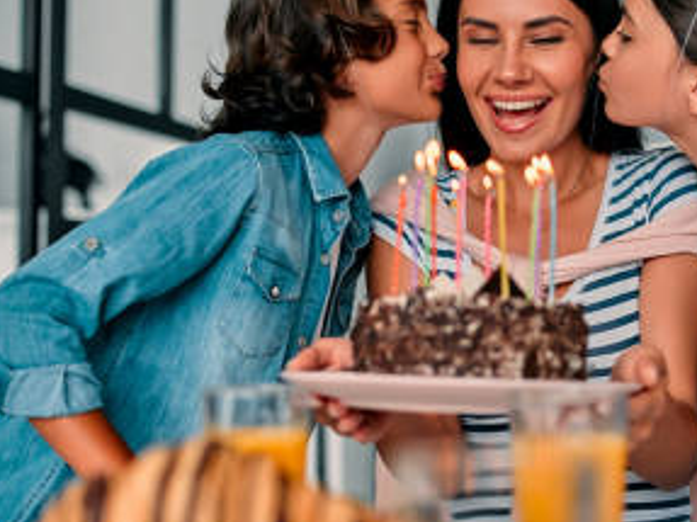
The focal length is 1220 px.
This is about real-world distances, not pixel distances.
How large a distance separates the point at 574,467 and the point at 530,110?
4.36 feet

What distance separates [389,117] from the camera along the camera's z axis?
68.5 inches

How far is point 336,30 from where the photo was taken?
1.65 metres

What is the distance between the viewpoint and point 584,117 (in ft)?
5.93

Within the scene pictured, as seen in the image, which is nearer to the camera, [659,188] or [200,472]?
[200,472]

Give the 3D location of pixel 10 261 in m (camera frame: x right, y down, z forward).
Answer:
(-0.69, 0.00, 2.63)

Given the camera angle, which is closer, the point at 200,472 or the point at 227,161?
the point at 200,472

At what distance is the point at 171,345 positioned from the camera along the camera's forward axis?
1.48 metres

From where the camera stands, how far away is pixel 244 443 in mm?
819

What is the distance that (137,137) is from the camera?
3326 mm

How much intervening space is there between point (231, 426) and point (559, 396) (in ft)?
0.71

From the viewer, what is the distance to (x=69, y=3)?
2.86 m

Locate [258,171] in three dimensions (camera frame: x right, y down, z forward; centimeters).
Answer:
(-11, -11, 149)

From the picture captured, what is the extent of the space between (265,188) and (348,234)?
0.22m

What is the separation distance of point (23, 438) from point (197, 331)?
0.25 m

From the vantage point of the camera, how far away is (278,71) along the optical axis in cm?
165

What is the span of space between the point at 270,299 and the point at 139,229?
0.20 metres

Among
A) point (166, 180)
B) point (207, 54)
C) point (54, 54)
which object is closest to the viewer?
point (166, 180)

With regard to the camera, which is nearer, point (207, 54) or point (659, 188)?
point (659, 188)

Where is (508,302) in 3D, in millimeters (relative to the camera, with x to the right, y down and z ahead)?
(157, 41, 1186)

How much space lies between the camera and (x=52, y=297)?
4.41 feet

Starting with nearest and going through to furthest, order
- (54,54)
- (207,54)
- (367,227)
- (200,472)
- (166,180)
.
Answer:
(200,472), (166,180), (367,227), (54,54), (207,54)

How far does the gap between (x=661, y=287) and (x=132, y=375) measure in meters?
0.67
